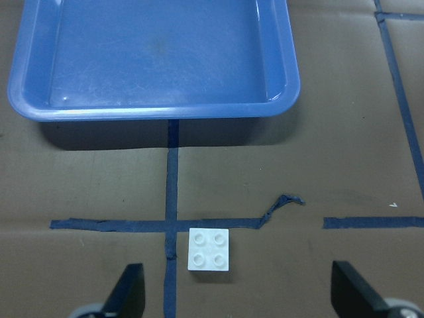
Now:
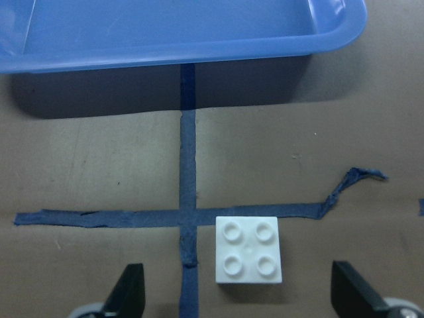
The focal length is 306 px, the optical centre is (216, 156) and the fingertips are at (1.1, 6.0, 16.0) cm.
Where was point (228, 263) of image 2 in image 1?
[196, 258]
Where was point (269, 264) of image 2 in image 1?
[221, 259]
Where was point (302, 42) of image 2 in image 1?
[253, 108]
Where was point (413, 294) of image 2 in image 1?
[312, 279]
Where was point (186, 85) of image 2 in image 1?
[172, 128]
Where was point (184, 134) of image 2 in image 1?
[169, 166]
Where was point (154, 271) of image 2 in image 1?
[148, 262]
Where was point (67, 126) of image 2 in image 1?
[85, 156]
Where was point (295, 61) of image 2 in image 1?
[248, 118]
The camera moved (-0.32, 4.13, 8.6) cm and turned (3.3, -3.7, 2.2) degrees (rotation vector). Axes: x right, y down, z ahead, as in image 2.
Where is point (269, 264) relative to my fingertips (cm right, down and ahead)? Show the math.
In image 1: (221, 259)
Lens distortion: small
Without the rotation = (221, 259) rotated by (-3.3, 3.7, -2.2) degrees = (246, 279)
Shift in x = 246 − 269 = -23 px
Pixels from centre = 246 − 216 = 30 px
Depth = (focal length × move right − pixels from centre × move ahead) ÷ shift = (306 × (-0.32) − 30 × 8.6) ÷ (-23) = (-97.92 − 258) ÷ (-23) = -355.92 ÷ (-23) = 15.5 cm
Right of the camera = (x − centre x) × depth ÷ focal length = (269 − 216) × 15.5 ÷ 306 = 2.7 cm
Down from the camera = (y − centre y) × depth ÷ focal length = (264 − 156) × 15.5 ÷ 306 = 5.5 cm
From the fingertips = (right, down, depth) − fingertips = (2.7, 5.5, 15.5) − (1.1, 6.0, 16.0) = (1.6, -0.5, -0.5) cm
Between the fingers? yes
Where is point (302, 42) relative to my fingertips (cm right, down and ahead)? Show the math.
In image 1: (253, 108)
Lens distortion: small
Without the rotation = (253, 108) rotated by (-3.3, 3.7, -2.2) degrees = (271, 124)
Shift in y = 124 − 42 = 82 px
Pixels from centre = 124 − 156 = -32 px
Depth = (focal length × move down − pixels from centre × move ahead) ÷ shift = (306 × 4.13 − (-32) × 8.6) ÷ 82 = (1263.78 − (-275.2)) ÷ 82 = 1538.98 ÷ 82 = 18.8 cm
Right of the camera = (x − centre x) × depth ÷ focal length = (302 − 216) × 18.8 ÷ 306 = 5.3 cm
Down from the camera = (y − centre y) × depth ÷ focal length = (42 − 156) × 18.8 ÷ 306 = -7.0 cm
From the fingertips = (right, down, depth) − fingertips = (5.3, -7.0, 18.8) − (1.1, 6.0, 16.0) = (4.2, -13.0, 2.8) cm
Between the fingers? no
